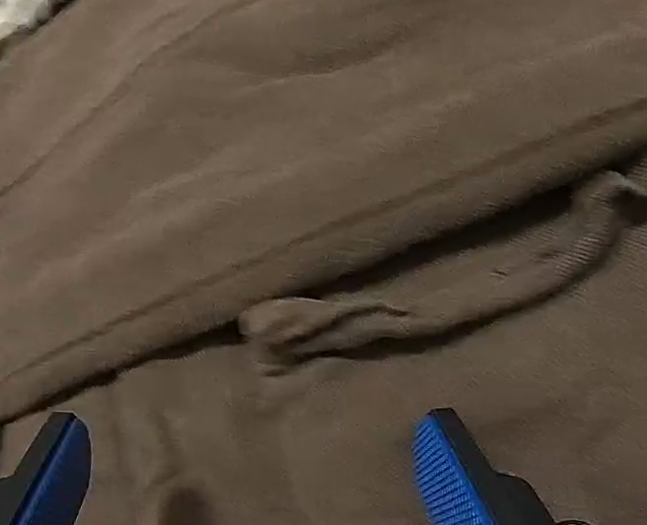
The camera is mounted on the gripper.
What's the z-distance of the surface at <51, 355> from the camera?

Approximately 18.0 cm.

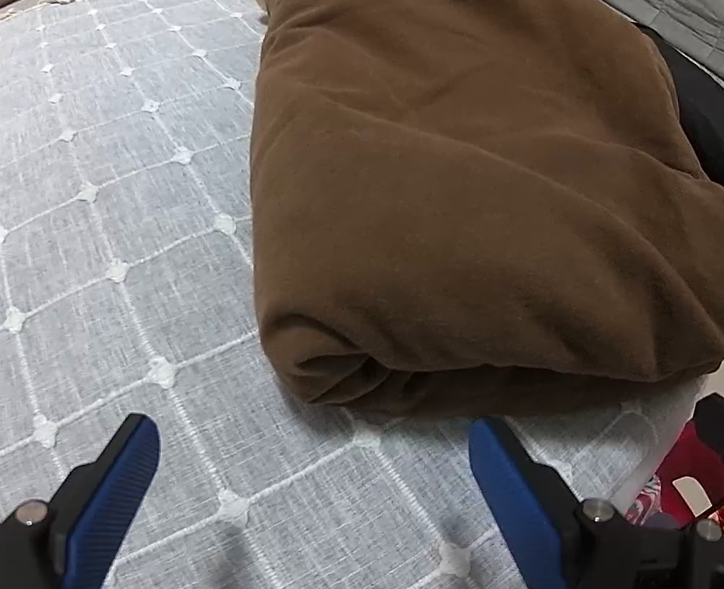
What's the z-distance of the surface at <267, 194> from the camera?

Approximately 17.0 cm.

